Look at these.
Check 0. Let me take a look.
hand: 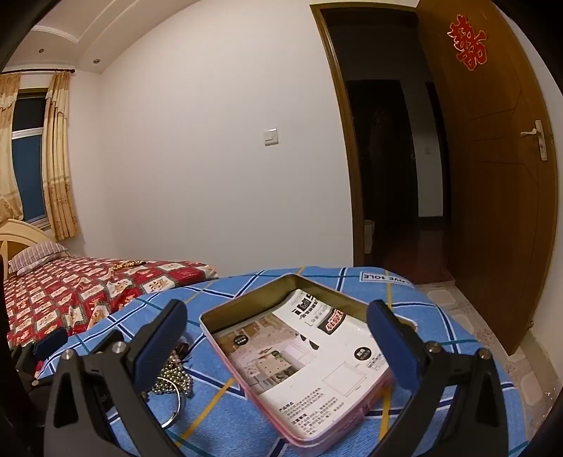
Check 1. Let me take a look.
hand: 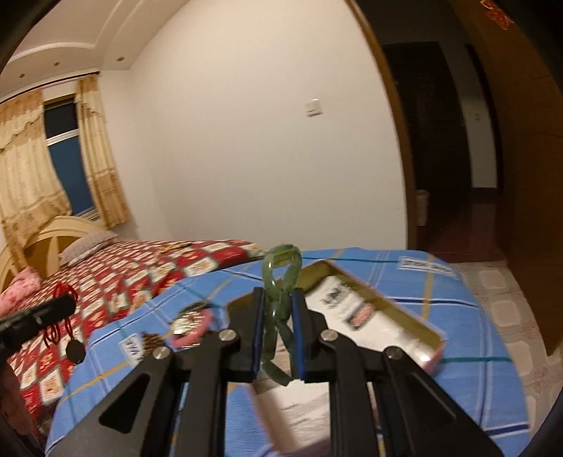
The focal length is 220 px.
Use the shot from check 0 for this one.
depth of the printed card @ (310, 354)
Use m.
0.21

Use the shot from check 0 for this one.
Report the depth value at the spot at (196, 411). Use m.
0.15

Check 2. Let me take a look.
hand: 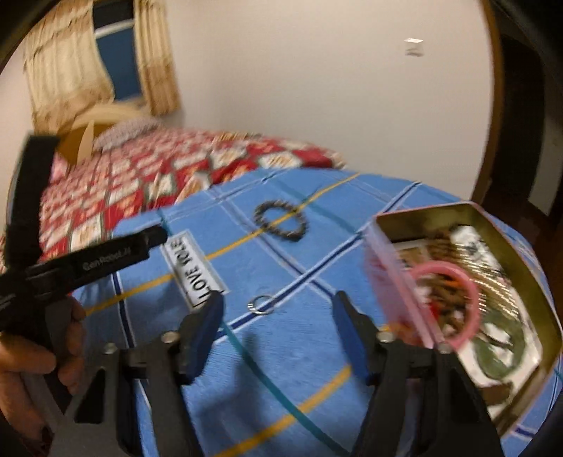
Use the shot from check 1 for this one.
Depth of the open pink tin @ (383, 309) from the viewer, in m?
0.20

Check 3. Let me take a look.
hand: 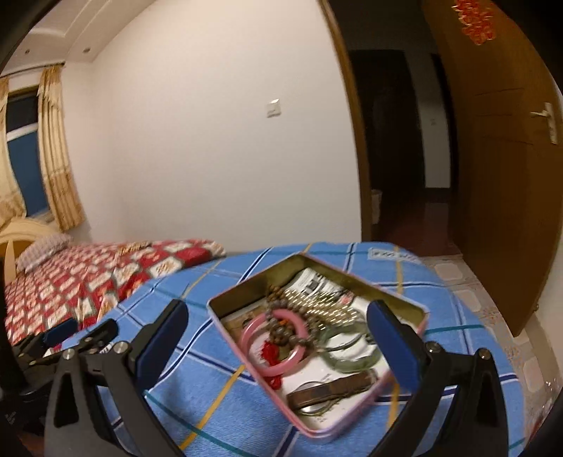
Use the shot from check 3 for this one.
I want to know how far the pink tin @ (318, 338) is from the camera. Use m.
0.20

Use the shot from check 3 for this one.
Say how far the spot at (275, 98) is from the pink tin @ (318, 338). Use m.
1.26

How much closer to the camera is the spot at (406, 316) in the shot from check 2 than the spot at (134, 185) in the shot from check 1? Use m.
1.85

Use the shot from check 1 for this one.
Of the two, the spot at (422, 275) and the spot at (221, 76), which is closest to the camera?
spot at (422, 275)

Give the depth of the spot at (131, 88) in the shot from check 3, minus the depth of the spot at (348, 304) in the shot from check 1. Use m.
0.96

